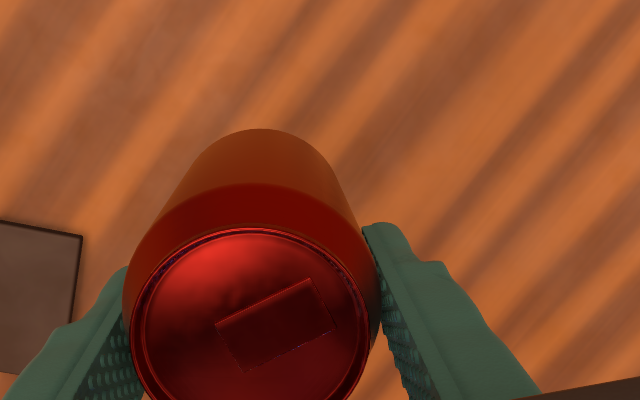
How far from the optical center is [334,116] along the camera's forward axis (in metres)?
0.357

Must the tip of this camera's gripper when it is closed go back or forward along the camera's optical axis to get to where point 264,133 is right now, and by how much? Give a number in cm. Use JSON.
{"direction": "forward", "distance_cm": 3.0}

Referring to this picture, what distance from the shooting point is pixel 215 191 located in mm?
136

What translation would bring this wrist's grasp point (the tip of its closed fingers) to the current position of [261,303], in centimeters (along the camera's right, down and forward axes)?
(0.5, -0.2, -5.4)

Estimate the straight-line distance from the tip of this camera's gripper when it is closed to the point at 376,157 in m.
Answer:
0.197

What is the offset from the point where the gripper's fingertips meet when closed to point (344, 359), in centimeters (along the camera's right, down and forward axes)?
(2.3, 1.2, -4.7)

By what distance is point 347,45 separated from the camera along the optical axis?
347 millimetres

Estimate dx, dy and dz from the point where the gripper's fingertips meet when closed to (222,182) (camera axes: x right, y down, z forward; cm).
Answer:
(-0.6, -2.9, -4.2)

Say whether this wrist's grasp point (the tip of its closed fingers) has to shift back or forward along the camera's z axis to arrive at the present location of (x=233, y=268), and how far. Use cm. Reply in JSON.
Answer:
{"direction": "back", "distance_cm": 5.5}

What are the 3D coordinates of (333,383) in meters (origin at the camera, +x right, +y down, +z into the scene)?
(0.003, 0.043, 0.138)

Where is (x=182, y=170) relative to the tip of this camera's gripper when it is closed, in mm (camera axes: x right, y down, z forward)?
(-66, -43, 176)

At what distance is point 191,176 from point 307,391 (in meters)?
0.070

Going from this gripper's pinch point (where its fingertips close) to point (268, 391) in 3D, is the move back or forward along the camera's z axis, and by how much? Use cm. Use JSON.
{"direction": "back", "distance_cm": 4.7}

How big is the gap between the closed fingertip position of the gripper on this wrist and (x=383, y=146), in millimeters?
198

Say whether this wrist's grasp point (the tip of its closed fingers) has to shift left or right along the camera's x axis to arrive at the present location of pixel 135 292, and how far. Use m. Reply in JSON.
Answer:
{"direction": "left", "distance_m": 0.023}

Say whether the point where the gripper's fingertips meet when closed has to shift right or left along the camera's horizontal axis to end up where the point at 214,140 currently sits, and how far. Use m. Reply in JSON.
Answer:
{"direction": "left", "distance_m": 0.046}

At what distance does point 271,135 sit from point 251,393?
0.328ft

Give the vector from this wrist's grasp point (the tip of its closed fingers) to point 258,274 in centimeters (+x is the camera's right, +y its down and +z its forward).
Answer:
(0.4, -0.8, -5.4)

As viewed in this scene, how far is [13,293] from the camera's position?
364 mm

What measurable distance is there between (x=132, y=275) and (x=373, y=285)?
56 millimetres
